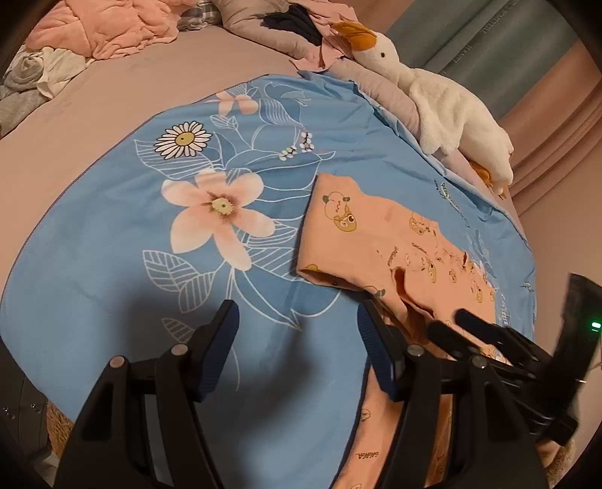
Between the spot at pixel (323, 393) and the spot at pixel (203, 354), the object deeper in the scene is the spot at pixel (323, 393).
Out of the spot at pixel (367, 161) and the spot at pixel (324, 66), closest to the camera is the spot at pixel (367, 161).
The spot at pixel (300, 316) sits 17.7 centimeters from the camera.
